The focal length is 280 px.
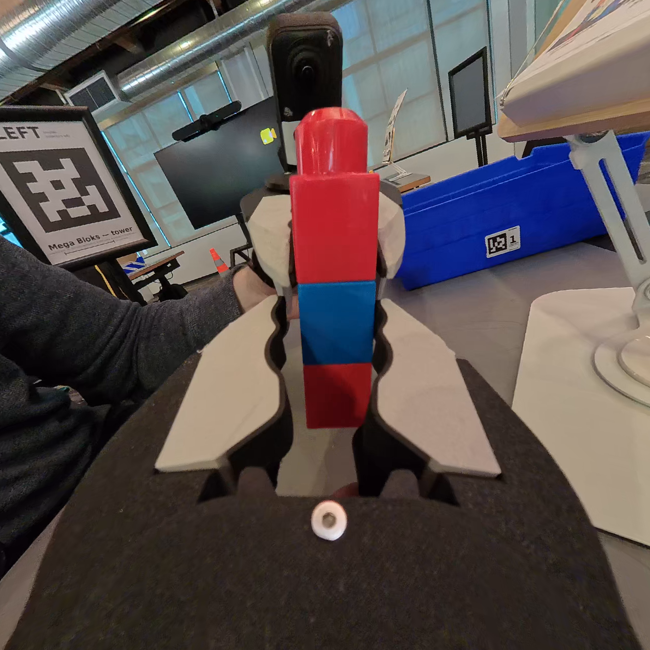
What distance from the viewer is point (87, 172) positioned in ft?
2.133

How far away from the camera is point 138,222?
73.5cm

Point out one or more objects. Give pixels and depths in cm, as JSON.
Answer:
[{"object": "blue block", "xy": [336, 323], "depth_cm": 11.7}, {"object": "top red block", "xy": [335, 228], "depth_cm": 10.3}, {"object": "bottom red block", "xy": [336, 394], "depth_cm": 13.1}]

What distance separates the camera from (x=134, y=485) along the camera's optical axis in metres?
0.057

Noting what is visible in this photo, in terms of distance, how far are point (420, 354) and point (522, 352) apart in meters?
0.185

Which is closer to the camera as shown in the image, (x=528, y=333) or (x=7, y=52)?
(x=528, y=333)

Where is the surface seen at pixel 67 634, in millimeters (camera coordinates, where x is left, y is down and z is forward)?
(34, 41, 38)

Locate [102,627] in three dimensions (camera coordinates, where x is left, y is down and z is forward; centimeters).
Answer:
(3.0, 4.1, 3.8)

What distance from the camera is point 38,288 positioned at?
0.982 ft

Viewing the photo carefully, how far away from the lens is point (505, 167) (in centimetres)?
48.5

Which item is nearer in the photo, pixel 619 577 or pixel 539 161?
pixel 619 577

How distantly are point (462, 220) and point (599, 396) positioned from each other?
243 mm

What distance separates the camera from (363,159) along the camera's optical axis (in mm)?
100

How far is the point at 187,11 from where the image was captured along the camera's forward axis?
3.486 meters

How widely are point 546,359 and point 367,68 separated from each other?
17.476ft

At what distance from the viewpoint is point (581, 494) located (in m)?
0.136

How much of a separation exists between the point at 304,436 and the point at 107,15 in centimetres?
412.4

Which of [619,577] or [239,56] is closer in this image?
[619,577]
